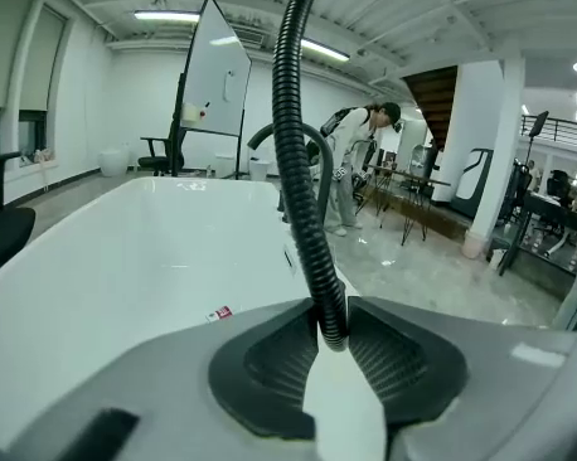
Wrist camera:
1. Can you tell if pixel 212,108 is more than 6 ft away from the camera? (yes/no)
No
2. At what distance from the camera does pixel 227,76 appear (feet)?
4.4 ft
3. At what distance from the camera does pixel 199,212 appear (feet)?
3.1 ft
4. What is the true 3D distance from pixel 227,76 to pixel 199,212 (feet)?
4.2 ft
